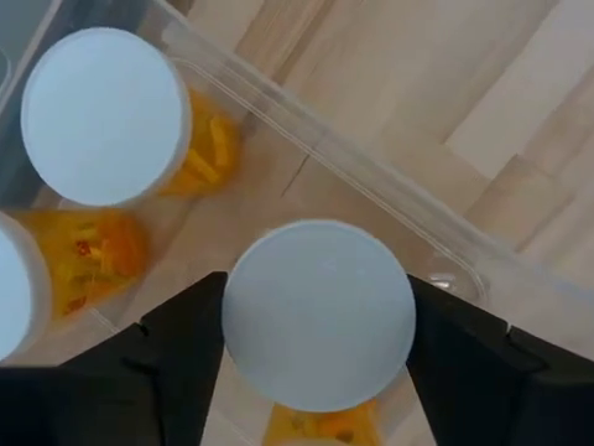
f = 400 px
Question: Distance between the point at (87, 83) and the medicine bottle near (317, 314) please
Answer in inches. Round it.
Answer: Approximately 3in

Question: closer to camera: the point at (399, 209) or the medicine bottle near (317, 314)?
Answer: The medicine bottle near (317, 314)

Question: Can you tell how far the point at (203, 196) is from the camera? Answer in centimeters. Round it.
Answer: Approximately 17cm

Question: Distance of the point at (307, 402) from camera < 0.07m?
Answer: No

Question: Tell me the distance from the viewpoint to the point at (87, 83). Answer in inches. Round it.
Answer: Approximately 3in

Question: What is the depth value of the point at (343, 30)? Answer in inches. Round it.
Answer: Approximately 6in

